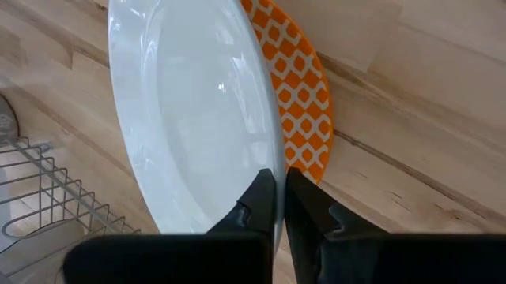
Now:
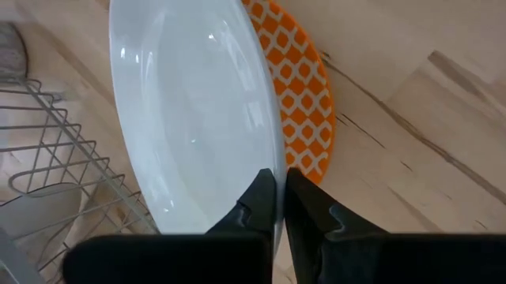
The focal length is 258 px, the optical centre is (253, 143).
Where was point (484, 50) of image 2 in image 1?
[354, 49]
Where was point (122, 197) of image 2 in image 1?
[113, 224]
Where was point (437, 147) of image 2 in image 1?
[342, 135]
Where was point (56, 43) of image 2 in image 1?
[35, 102]
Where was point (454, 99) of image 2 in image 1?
[344, 93]
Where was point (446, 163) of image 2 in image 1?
[353, 148]
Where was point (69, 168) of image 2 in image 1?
[67, 207]
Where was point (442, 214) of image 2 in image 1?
[362, 193]
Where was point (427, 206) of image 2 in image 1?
[348, 188]
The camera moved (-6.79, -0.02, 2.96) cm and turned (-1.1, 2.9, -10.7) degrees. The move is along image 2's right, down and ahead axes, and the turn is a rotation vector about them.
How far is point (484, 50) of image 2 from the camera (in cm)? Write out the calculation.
Same point in image 1: (354, 49)
Lens distortion: small
With the camera's turn undone = (354, 49) rotated by (1.1, -2.9, 10.7) degrees = (356, 64)
Disparity in x = 356 - 484 = -128 px
Pixels from centre = 356 - 253 = 103 px
Depth = (focal length * move right - pixels from centre * move ahead) / disparity = (258 * (-6.79) - 103 * 2.96) / (-128) = (-1751.82 - 304.88) / (-128) = -2056.7 / (-128) = 16.1 cm
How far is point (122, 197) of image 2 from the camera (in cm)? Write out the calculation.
Same point in image 1: (113, 224)
Lens distortion: small
With the camera's turn undone = (113, 224) rotated by (1.1, -2.9, 10.7) degrees = (84, 192)
Disparity in x = 84 - 122 = -38 px
Pixels from centre = 84 - 253 = -169 px
Depth = (focal length * move right - pixels from centre * move ahead) / disparity = (258 * (-6.79) - (-169) * 2.96) / (-38) = (-1751.82 - (-500.24)) / (-38) = -1251.58 / (-38) = 32.9 cm
